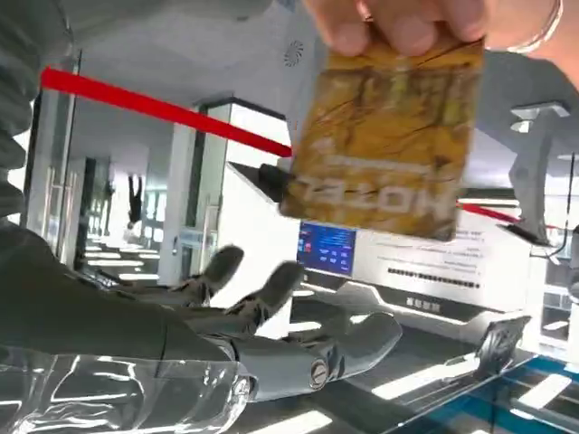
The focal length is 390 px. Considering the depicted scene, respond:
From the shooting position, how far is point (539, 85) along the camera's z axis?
250.6 centimetres

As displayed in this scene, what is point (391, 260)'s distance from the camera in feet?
23.587

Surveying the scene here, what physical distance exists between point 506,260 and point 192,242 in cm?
495.5

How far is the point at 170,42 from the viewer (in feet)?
8.075

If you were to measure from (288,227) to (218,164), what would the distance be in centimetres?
88.4

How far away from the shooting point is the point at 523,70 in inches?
92.45

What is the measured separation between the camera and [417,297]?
6815mm

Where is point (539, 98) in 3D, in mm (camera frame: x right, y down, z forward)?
(1735, -826, 2692)

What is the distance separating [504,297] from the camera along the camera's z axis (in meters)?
5.948

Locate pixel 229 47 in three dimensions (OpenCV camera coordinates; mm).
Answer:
(-376, -1061, 2445)

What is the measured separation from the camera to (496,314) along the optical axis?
597.9cm

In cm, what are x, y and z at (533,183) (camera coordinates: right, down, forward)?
(175.5, -23.8, 279.3)

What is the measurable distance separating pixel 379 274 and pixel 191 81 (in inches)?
210.33

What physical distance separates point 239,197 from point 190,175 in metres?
0.693

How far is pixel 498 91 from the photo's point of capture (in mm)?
2672

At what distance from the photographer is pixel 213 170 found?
3.395 m
